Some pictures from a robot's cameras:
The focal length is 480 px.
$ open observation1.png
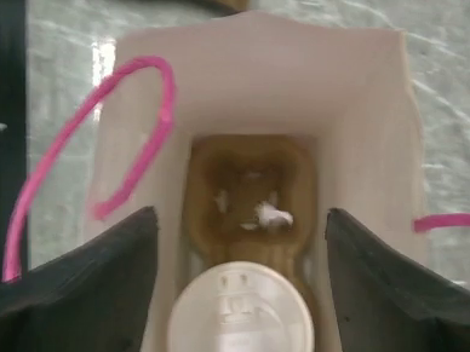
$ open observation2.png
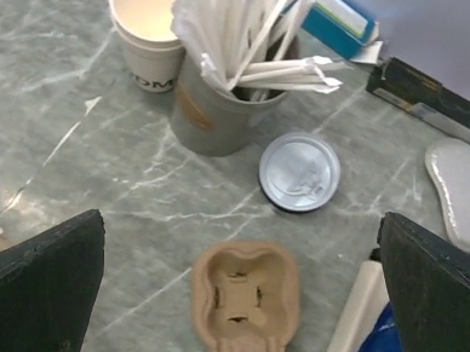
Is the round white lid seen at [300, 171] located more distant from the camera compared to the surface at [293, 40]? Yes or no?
yes

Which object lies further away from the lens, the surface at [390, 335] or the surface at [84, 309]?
The surface at [390, 335] lies farther out.

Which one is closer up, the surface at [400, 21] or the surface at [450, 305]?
Pretty sure it's the surface at [450, 305].

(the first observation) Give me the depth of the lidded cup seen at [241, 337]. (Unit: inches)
It's 11.3in away.

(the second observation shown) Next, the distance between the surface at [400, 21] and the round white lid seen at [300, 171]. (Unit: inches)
About 9.7in, straight-line.

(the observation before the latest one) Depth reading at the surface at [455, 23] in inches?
I'd say 17.8in.

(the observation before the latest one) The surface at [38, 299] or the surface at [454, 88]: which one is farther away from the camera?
Farther: the surface at [454, 88]

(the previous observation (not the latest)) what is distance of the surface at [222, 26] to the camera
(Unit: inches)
I'd say 7.3in.

